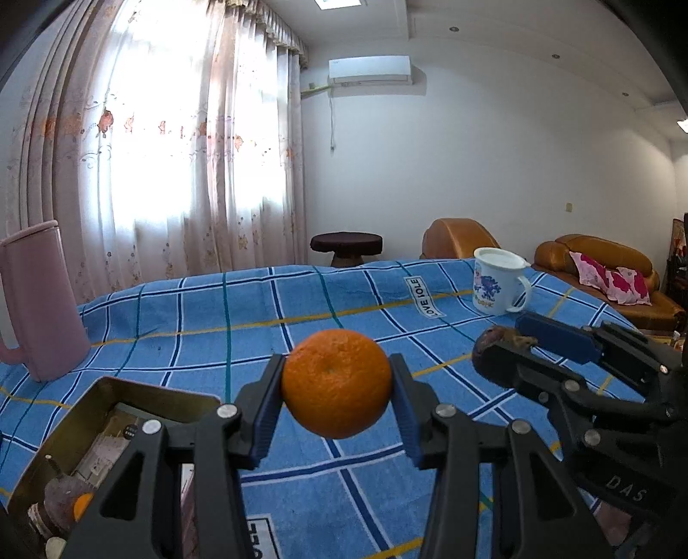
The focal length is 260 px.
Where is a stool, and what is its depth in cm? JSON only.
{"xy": [347, 245], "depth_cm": 204.1}
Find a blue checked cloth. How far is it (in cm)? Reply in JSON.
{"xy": [352, 497], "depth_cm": 13.7}
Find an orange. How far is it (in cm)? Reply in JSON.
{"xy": [338, 375], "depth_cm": 9.2}
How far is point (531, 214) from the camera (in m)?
2.030
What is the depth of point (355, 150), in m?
2.260
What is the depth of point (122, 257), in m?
0.799
